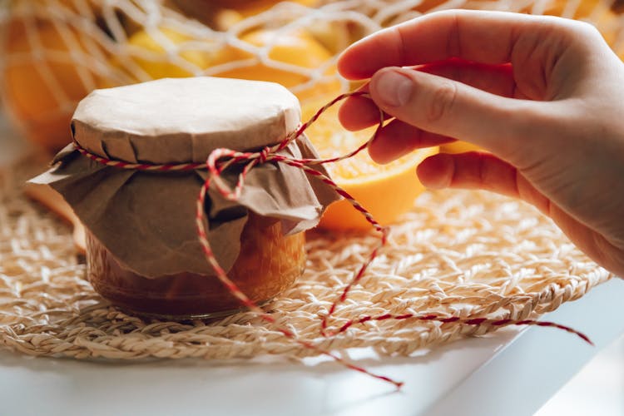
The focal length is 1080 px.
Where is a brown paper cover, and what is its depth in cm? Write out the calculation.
Position in the image: (172, 197)
Edges: (32, 180), (314, 155)
Apparent span = √((314 - 32)² + (180 - 155)²) = 283 px
Actual span ≈ 9.3 cm
Distance = focal length × actual span / apparent span = 1080 × 9.3 / 283 = 35.5 cm
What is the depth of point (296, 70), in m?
0.494
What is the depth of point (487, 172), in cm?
44.6
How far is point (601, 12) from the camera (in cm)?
51.4
